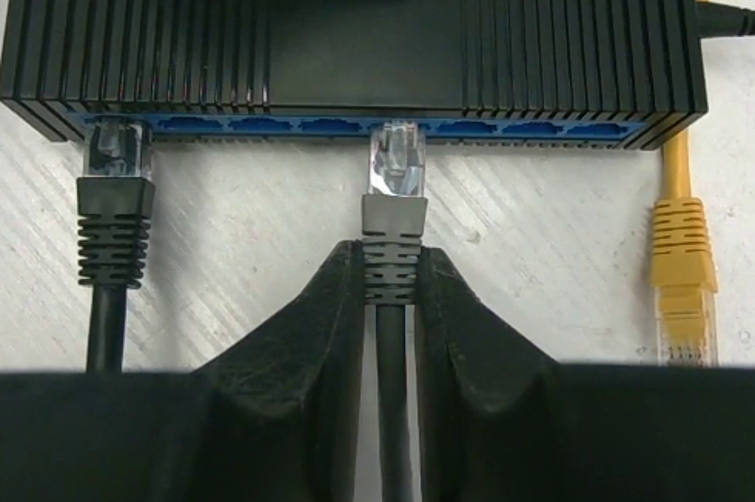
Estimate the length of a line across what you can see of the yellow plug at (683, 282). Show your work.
Actual size ≈ 1.3 cm
Edge pixels: (653, 286), (716, 279)
Apparent size = sqrt((716 - 653)^2 + (286 - 279)^2) = 63 px
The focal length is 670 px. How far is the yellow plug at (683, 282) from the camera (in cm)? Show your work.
Distance = focal length * actual size / apparent size = 670 * 1.3 / 63 = 13.8 cm
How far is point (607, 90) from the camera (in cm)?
13.7
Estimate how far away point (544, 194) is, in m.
0.164
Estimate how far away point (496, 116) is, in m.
0.137
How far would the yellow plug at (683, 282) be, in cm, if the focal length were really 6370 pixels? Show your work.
Distance = focal length * actual size / apparent size = 6370 * 1.3 / 63 = 131.4 cm
